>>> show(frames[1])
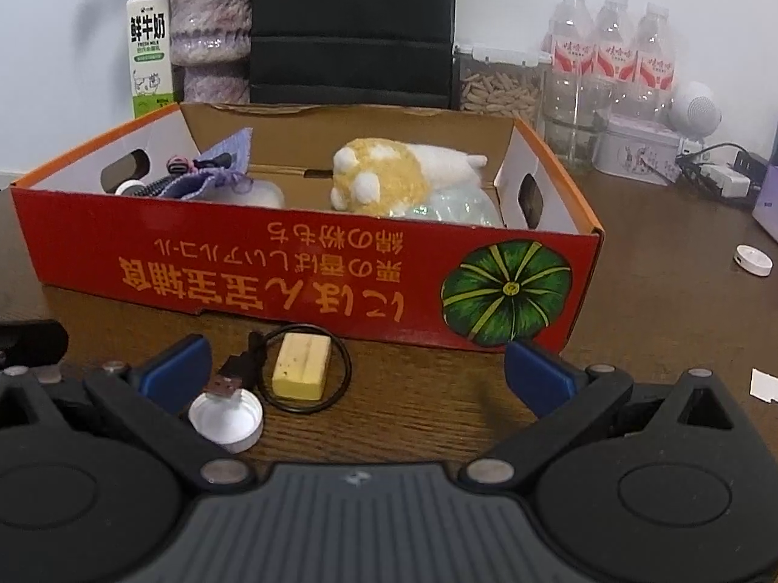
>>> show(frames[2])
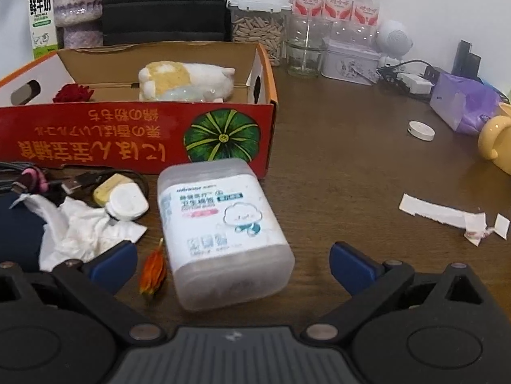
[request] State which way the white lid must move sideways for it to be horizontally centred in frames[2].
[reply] Left.
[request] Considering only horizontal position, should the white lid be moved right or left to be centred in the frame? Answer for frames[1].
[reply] Right.
